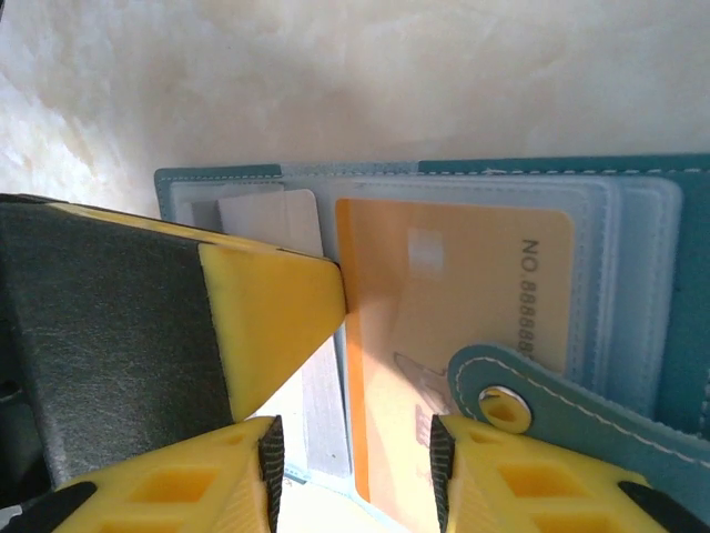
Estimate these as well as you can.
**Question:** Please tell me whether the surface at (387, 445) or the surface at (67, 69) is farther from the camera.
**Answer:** the surface at (67, 69)

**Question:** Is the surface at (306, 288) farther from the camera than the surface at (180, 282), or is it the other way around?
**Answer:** the surface at (306, 288)

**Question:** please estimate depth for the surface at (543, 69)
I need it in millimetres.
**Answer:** approximately 79 millimetres

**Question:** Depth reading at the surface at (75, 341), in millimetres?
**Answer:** approximately 74 millimetres

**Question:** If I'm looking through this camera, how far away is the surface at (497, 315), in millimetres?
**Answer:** approximately 95 millimetres

